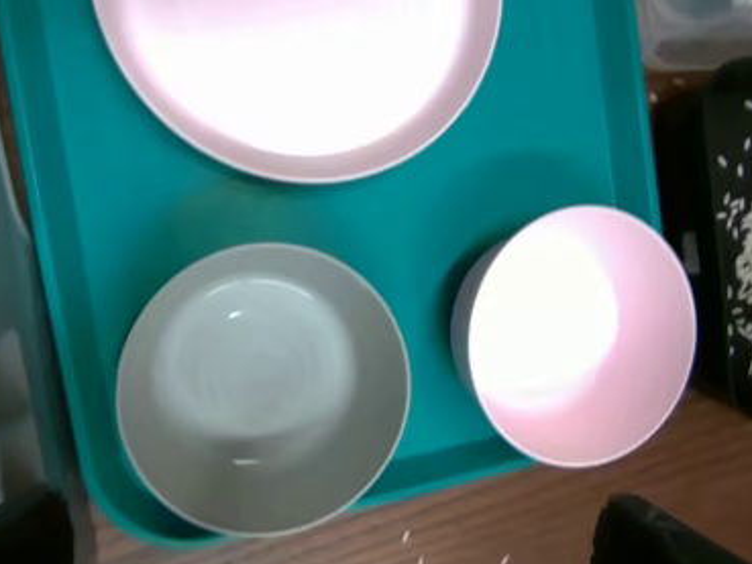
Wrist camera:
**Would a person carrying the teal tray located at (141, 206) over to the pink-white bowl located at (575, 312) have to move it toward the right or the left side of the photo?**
right

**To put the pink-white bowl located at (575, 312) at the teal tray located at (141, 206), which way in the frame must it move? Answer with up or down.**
up

